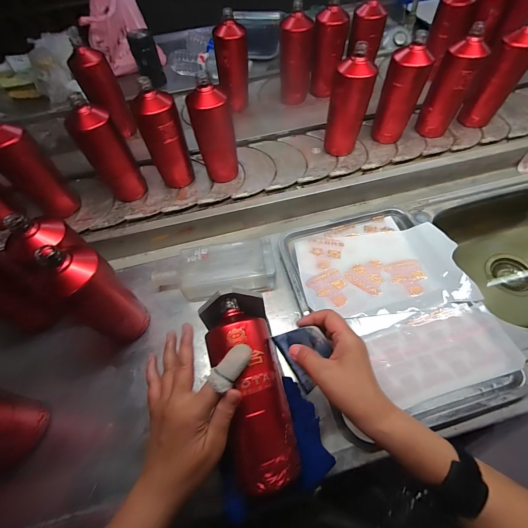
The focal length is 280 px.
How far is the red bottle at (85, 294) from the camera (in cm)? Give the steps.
Edges: (47, 246), (130, 343)
Physical span: about 19.0 cm
Apparent span = sqrt((130 - 47)^2 + (343 - 246)^2) = 128 px
Distance = focal length * physical span / apparent span = 280 * 19.0 / 128 = 41.6 cm
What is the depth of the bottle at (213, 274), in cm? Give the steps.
Edges: (152, 281), (275, 261)
Physical span: about 22.7 cm
Apparent span = sqrt((275 - 152)^2 + (281 - 261)^2) = 125 px
Distance = focal length * physical span / apparent span = 280 * 22.7 / 125 = 50.8 cm
